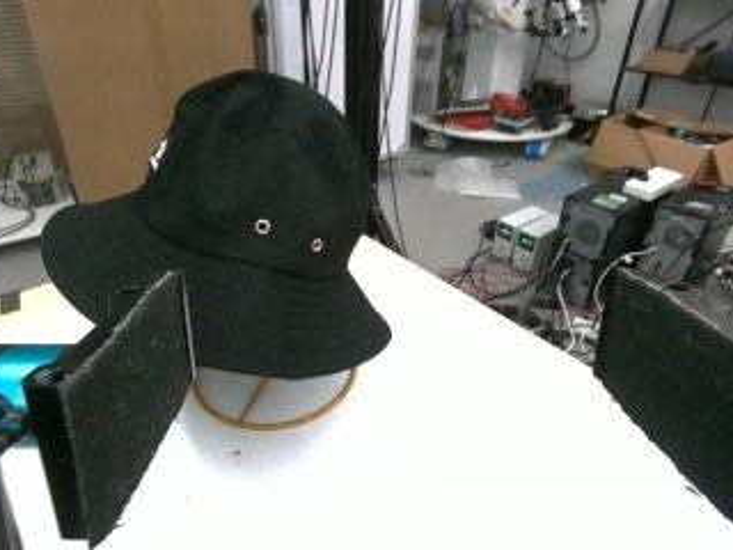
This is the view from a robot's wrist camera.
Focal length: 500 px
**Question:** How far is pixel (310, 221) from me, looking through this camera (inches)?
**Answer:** 12.3 inches or so.

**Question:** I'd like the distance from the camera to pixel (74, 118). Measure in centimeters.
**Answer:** Approximately 165.7 centimeters.

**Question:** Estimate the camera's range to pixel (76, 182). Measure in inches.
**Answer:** I'd say 69.3 inches.

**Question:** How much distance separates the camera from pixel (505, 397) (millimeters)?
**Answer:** Maybe 452 millimeters.

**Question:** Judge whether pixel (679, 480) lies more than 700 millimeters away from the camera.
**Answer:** No

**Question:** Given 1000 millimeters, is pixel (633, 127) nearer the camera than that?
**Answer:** No

